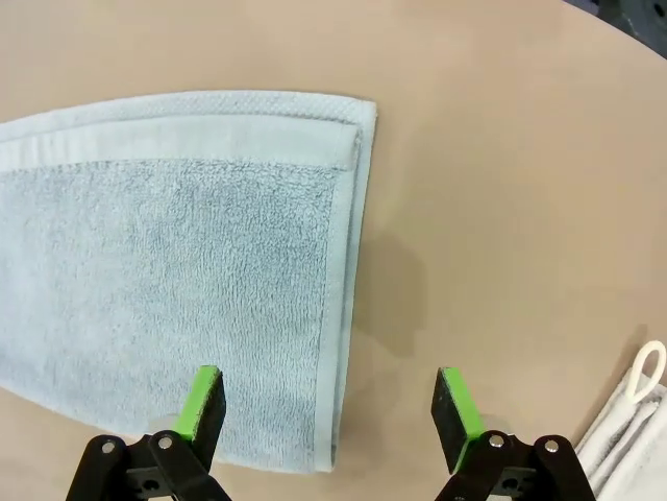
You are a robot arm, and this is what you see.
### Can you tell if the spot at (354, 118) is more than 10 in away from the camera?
Nope

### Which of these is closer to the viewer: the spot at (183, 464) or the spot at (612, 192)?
The spot at (183, 464)

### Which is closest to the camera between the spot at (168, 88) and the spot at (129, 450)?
The spot at (129, 450)

